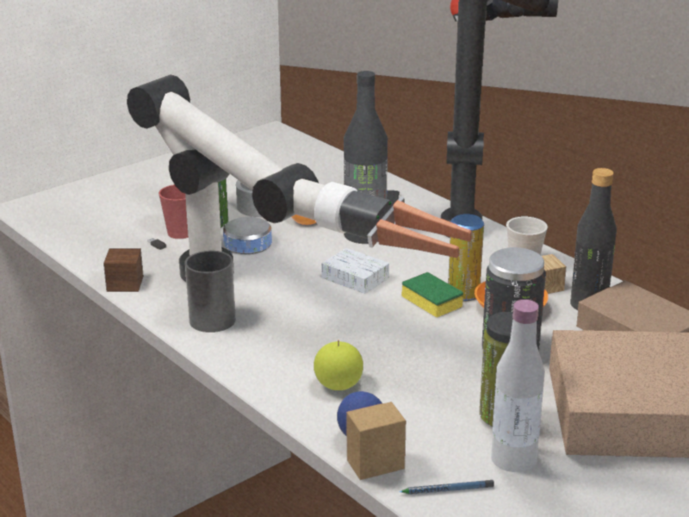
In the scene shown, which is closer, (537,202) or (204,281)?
(204,281)

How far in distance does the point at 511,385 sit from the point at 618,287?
0.47 m

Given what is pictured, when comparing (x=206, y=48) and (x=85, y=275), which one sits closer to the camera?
(x=85, y=275)

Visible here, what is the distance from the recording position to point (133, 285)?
196.1 centimetres

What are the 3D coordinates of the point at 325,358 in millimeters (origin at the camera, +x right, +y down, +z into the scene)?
(-27, 140, 1685)

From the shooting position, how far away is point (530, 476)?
5.057ft

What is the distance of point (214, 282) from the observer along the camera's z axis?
71.43 inches

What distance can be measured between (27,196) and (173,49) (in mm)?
410

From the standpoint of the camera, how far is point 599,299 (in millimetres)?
1852

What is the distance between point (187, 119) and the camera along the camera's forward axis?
1860mm

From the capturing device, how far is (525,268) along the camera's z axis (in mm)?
1714

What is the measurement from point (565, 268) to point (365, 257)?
329 mm

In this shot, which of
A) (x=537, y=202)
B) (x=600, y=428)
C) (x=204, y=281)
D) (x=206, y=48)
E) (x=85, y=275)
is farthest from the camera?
(x=537, y=202)

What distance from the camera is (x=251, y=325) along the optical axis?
1873 millimetres

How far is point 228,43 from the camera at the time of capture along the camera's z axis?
8.121 feet

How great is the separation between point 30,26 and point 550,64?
3562 millimetres

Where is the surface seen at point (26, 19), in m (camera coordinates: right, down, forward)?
(-0.573, -0.430, 2.163)

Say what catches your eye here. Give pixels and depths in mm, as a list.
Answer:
- bottle (365, 147): 2029 mm
